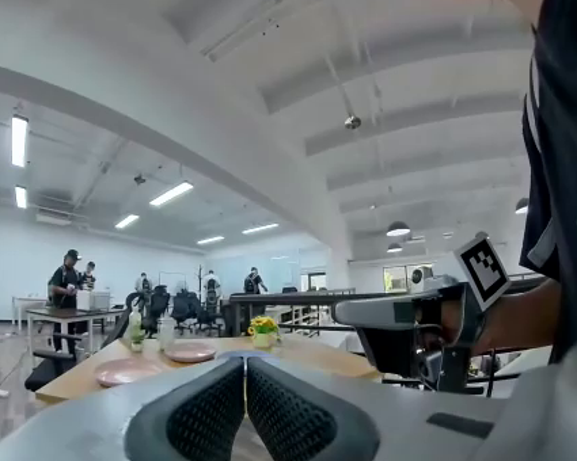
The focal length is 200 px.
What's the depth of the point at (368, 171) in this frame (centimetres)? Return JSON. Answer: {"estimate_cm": 523}
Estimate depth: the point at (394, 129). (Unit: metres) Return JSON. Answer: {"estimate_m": 3.47}
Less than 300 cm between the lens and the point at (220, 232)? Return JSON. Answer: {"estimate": false}
